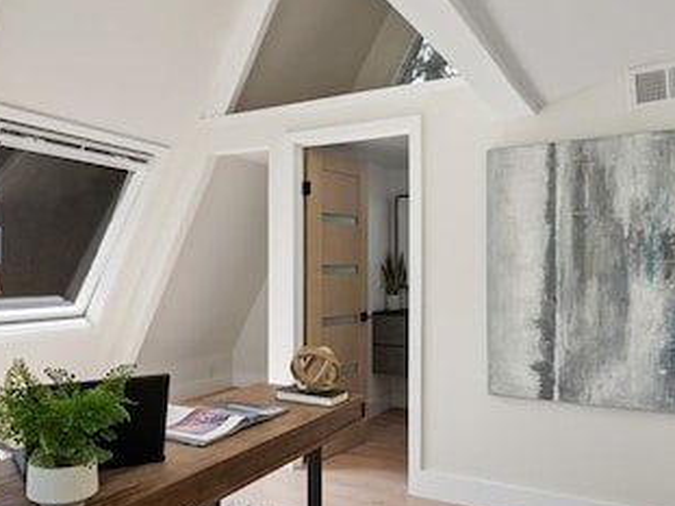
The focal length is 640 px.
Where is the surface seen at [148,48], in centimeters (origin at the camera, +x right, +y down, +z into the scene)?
(-106, -114, 347)

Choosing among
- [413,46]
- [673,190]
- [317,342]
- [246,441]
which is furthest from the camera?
[413,46]

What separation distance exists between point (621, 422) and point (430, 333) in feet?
3.09

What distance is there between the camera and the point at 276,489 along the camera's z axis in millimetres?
3627

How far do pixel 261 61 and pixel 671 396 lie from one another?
310 centimetres

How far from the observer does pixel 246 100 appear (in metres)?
4.58

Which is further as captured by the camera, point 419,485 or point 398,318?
point 398,318

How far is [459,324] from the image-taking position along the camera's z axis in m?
3.56

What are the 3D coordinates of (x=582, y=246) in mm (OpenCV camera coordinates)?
(1108, -26, 3294)

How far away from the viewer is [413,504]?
3488 millimetres

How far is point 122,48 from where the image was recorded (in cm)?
332

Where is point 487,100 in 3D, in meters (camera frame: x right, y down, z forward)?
(0.67, -0.71, 3.22)

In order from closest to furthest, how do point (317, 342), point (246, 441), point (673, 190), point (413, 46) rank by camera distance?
point (246, 441) → point (673, 190) → point (317, 342) → point (413, 46)

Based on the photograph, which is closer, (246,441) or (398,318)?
(246,441)

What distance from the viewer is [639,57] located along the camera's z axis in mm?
3168

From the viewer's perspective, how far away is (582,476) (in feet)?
10.9

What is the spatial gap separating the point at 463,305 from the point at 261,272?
2.75m

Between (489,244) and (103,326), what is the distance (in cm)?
274

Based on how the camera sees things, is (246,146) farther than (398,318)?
No

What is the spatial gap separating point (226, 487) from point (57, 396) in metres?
0.54

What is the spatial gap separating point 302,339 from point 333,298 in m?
0.46

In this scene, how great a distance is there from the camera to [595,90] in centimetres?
333

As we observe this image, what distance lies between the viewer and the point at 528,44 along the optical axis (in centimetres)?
260
